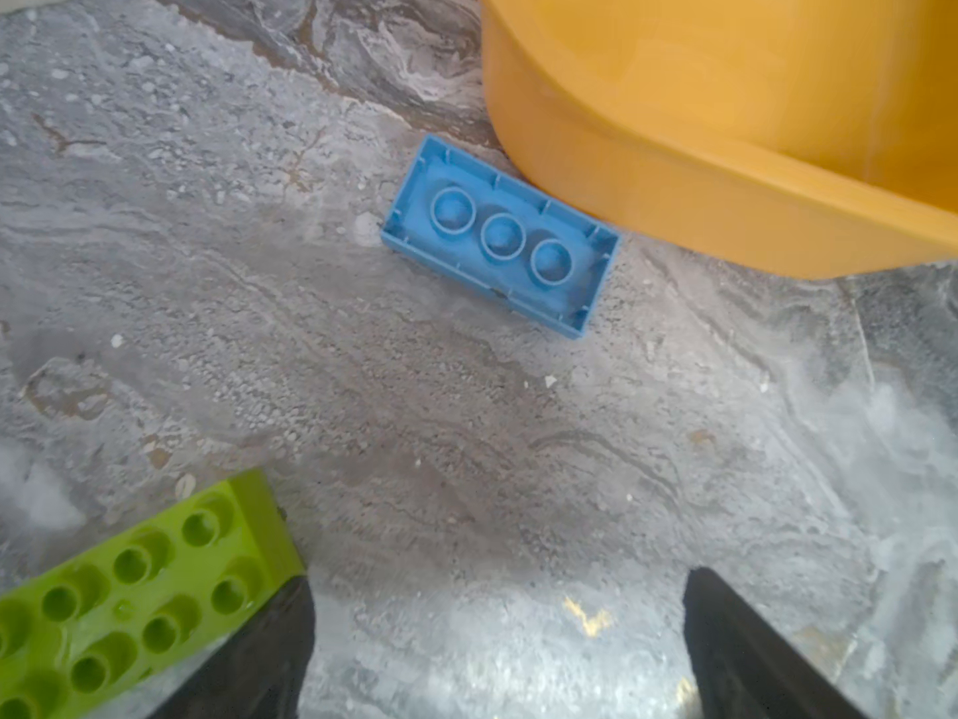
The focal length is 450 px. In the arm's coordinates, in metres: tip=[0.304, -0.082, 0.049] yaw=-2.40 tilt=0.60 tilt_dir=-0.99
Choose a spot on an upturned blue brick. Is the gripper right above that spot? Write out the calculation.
Upturned blue brick: pixel (499, 246)
Spot straight below the gripper: (481, 544)
Offset right in the image ≈ 0.005 m
Offset up in the image ≈ 0.082 m
Image right, in the arm's axes = (cos(yaw), sin(yaw)) = (cos(-2.40), sin(-2.40)) = (-0.737, -0.675)
Image up, in the arm's axes = (-sin(yaw), cos(yaw)) = (0.675, -0.737)
Move = offset right * image right + offset up * image up = 0.005 * (-0.737, -0.675) + 0.082 * (0.675, -0.737) = (0.052, -0.064) m
Target = tip + move = (0.304, -0.082) + (0.052, -0.064) = (0.356, -0.146) m
Length of the move = sqrt(0.052^2 + (-0.064)^2) = 0.082 m
Lined up (within 0.02 m)? 0.082 >= 0.02, so no
